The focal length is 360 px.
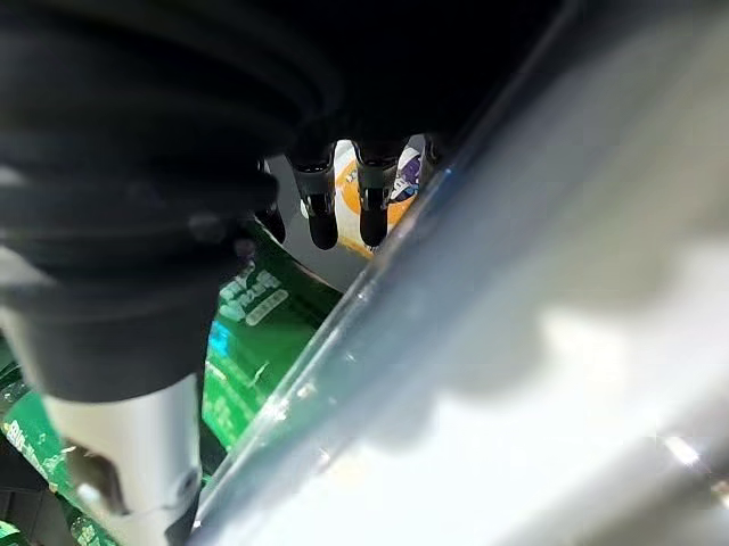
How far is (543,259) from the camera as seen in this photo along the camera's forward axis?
65 mm

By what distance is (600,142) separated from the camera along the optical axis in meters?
0.062

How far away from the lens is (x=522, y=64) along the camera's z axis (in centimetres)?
6.3

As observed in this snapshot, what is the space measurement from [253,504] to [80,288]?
6.7cm

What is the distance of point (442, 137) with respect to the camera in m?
0.078

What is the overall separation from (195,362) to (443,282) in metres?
0.053

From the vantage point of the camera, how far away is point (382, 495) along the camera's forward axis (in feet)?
0.256

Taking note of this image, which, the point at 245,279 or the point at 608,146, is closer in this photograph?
the point at 608,146

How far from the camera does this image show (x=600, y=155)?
0.063 m

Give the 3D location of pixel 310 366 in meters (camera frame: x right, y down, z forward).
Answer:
(-0.009, 0.020, 0.092)

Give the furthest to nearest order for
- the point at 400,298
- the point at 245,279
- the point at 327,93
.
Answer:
the point at 245,279 → the point at 400,298 → the point at 327,93

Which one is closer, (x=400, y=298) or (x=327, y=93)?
(x=327, y=93)

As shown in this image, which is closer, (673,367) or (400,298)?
(673,367)

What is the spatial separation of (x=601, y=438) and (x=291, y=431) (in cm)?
6.5

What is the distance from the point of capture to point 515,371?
6.4 centimetres

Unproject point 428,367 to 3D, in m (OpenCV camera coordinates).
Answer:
(0.018, 0.017, 0.077)

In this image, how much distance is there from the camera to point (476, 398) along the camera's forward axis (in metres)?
0.070

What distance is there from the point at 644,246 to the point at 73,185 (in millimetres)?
85

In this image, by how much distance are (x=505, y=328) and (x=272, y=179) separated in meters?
0.050

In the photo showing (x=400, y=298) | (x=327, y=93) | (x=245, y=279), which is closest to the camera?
(x=327, y=93)

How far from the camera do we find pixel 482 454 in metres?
0.071

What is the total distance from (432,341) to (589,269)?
0.032 m

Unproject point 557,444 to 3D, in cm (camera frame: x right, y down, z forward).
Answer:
(4.0, 2.9, 6.7)
